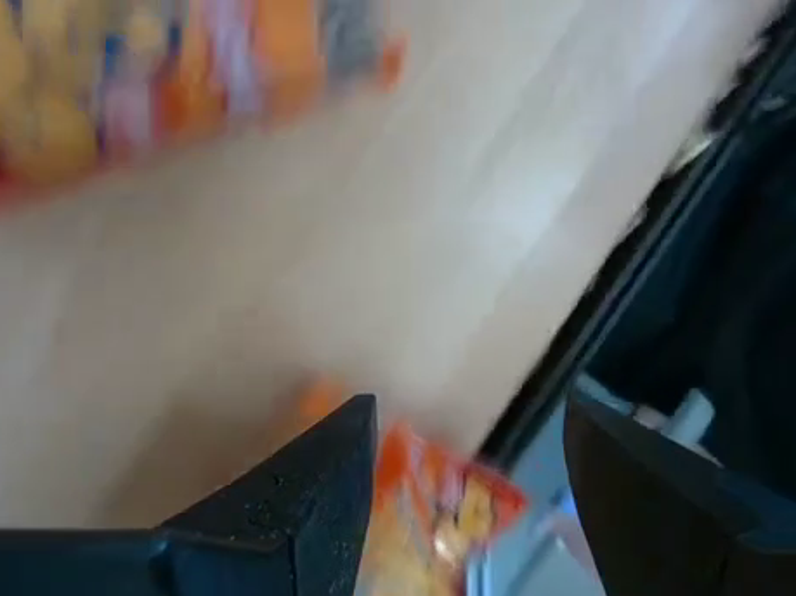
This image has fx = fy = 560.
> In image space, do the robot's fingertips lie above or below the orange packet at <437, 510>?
Above
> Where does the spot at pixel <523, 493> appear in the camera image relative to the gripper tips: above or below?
Below
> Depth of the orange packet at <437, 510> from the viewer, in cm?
20.1 centimetres
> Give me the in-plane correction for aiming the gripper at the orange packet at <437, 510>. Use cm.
Left by 0.3 centimetres / down by 7.8 centimetres
